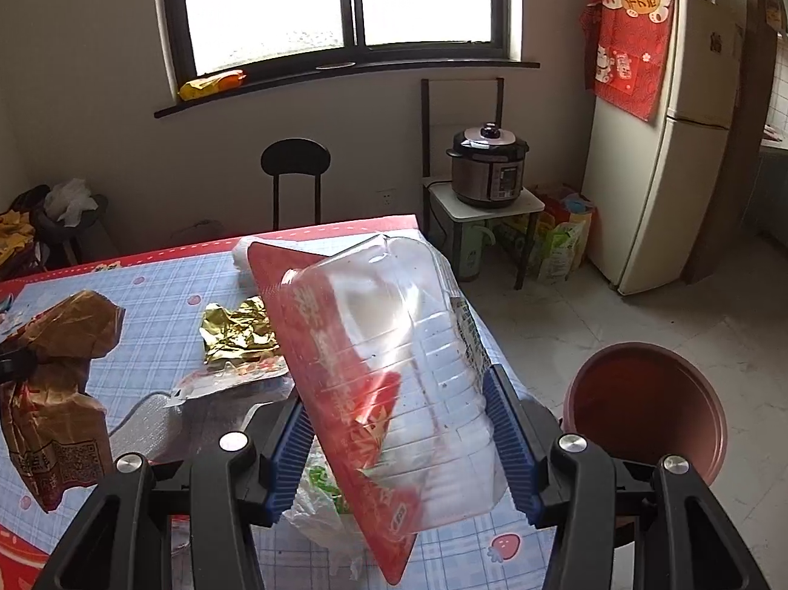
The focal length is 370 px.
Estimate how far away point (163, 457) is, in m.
0.321
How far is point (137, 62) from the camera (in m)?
0.943
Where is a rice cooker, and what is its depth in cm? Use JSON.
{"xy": [490, 170], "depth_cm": 120.5}
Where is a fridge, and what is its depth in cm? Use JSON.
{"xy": [662, 139], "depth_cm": 106.3}
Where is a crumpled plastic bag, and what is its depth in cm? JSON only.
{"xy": [323, 503], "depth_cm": 23.6}
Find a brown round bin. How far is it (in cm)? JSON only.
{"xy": [644, 411], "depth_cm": 48.0}
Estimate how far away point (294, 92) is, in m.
1.224
